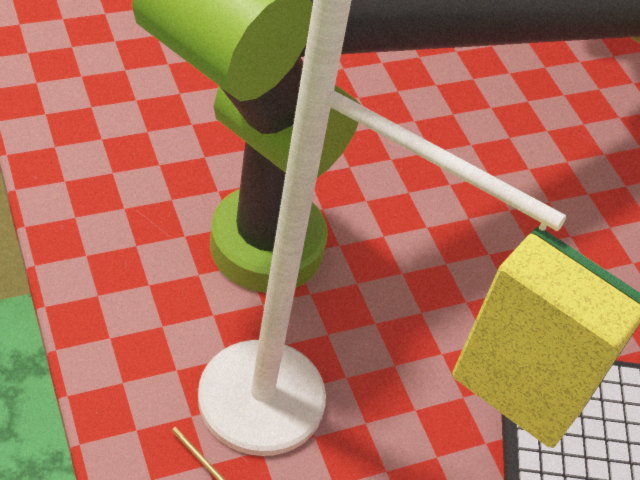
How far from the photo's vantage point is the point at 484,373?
0.61 m

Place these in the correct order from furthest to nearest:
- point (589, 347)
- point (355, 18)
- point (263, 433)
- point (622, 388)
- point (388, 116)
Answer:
point (388, 116) > point (622, 388) > point (263, 433) > point (355, 18) > point (589, 347)

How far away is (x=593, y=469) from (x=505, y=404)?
11.58 inches

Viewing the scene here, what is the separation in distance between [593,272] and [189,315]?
0.46 m

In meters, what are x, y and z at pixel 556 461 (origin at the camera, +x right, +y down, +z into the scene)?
(0.191, 0.179, 0.873)

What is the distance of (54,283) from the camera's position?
93.6cm

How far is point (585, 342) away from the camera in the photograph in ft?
1.78

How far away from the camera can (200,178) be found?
1.03m

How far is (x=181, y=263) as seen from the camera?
0.97 metres

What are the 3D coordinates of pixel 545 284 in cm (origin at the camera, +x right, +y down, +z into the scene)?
(11.5, 2.3, 54.8)

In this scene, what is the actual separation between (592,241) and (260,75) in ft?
1.58

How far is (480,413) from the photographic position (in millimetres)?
911

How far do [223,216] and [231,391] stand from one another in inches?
6.64

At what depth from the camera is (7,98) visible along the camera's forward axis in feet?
3.50

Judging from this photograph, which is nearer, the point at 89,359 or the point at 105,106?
the point at 89,359

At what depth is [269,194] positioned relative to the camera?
88.7cm

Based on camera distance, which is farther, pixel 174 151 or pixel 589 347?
pixel 174 151
